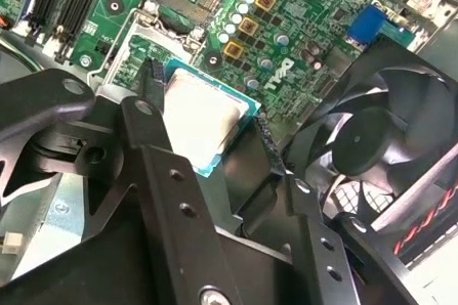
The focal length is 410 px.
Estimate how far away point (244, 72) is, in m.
0.285
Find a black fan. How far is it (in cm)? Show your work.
Position in the image: (388, 124)
Edges: (327, 196), (430, 70)
Span in pixels = √((430 - 327)² + (196 - 70)²) = 163 px
Actual span ≈ 7.8 cm
Depth = focal length × actual span / span in pixels = 410 × 7.8 / 163 = 19.6 cm
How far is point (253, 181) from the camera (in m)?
0.135
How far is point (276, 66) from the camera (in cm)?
28.3
